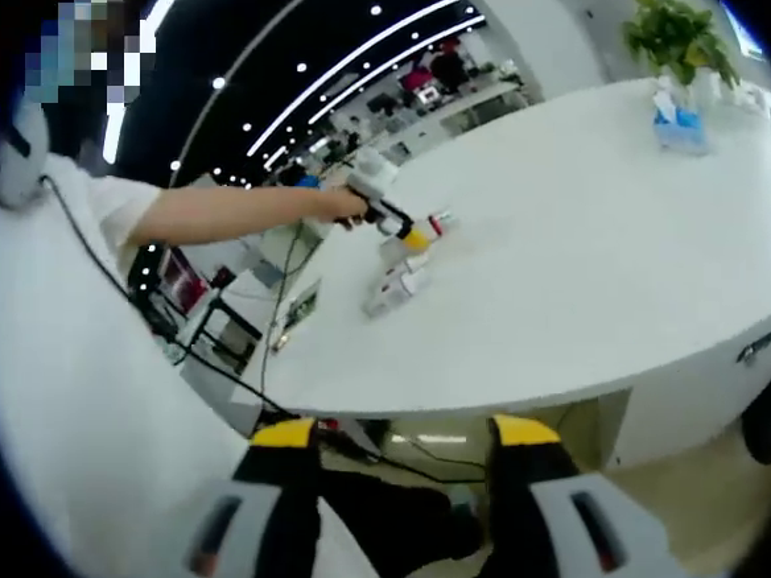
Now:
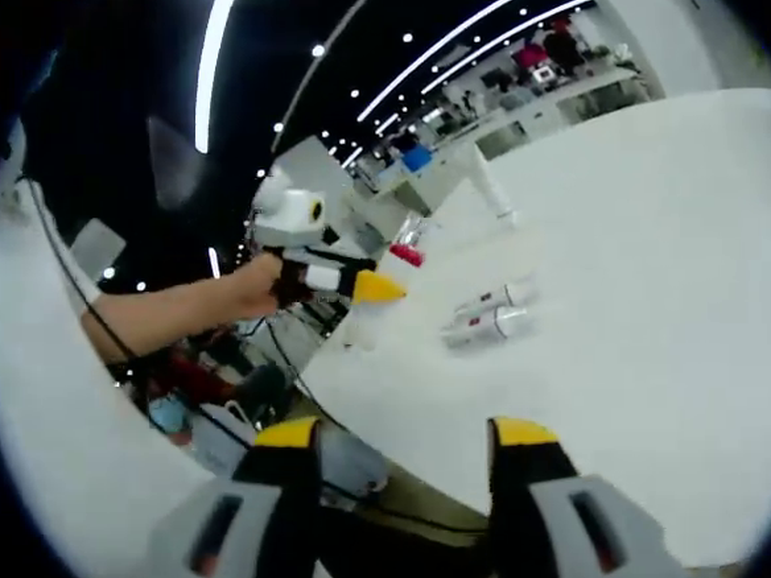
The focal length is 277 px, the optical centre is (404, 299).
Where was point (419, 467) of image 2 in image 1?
[371, 404]
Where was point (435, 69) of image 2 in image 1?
[323, 98]
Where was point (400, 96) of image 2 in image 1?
[288, 128]
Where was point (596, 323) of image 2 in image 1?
[478, 266]
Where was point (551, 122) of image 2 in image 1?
[434, 138]
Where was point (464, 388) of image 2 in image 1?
[388, 337]
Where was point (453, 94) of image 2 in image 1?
[339, 122]
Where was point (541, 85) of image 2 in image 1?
[426, 105]
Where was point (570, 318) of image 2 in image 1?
[459, 269]
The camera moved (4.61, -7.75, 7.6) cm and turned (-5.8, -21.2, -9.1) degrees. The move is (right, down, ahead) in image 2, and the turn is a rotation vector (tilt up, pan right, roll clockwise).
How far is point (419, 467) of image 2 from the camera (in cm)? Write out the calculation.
Match in image 1: (371, 404)
Lens distortion: too large to triangulate
Depth ≈ 24.4 cm
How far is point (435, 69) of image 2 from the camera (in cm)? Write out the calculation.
Match in image 1: (323, 98)
Lens distortion: too large to triangulate
Depth ≈ 432.5 cm
